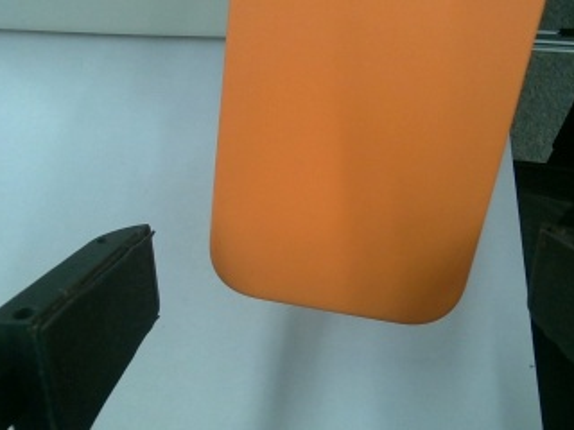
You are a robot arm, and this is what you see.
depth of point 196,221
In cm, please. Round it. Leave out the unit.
21
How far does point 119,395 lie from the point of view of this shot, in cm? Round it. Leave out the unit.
17
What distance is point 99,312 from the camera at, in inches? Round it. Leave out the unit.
3
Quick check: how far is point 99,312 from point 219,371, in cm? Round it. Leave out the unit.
11
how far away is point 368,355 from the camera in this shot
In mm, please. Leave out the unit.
170
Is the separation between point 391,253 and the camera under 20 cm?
yep
